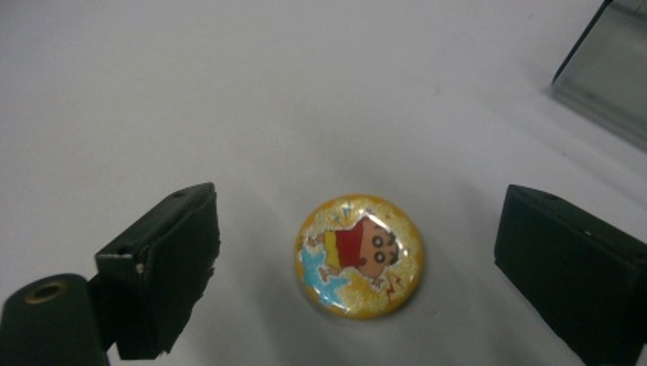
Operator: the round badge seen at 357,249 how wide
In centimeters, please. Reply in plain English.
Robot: The physical width of the round badge seen at 357,249 comes out to 4.4 centimeters.
